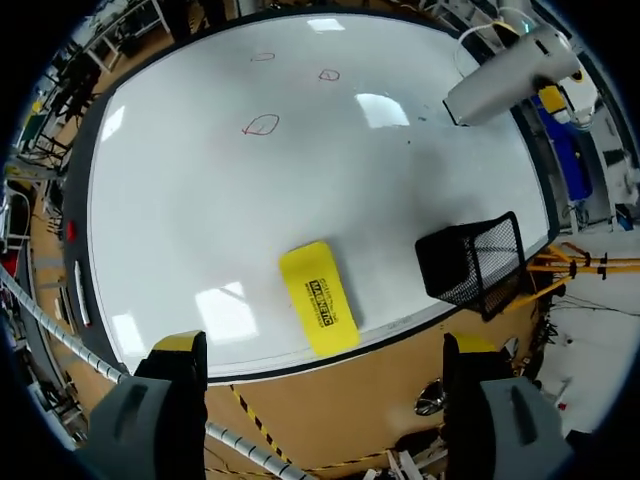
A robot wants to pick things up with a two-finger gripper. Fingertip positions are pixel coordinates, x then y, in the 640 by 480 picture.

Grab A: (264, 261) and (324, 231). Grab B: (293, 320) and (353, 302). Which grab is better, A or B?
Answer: B

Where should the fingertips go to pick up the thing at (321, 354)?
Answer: [[286, 309], [351, 287]]

